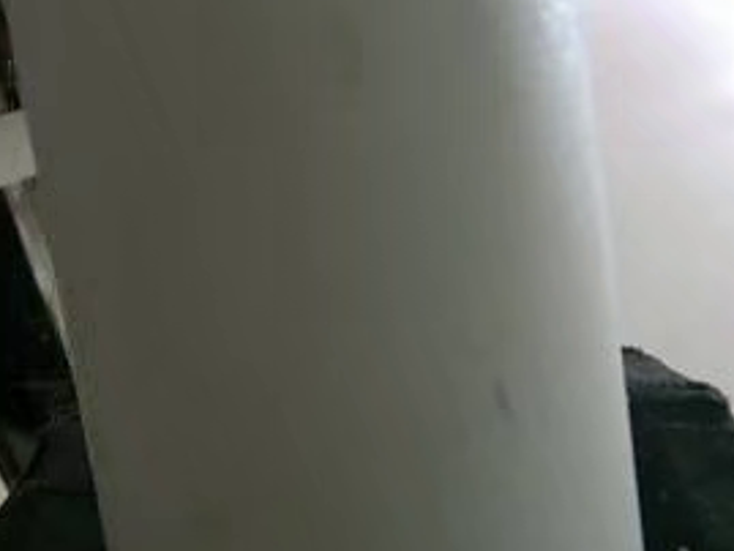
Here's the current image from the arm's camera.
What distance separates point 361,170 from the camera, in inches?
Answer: roughly 2.2 in
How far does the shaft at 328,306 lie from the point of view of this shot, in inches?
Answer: roughly 2.2 in
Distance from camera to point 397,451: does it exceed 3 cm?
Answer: yes
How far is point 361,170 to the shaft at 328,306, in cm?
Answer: roughly 0.7 cm
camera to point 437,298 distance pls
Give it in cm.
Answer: roughly 5.6 cm
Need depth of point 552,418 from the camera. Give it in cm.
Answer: roughly 5.8 cm
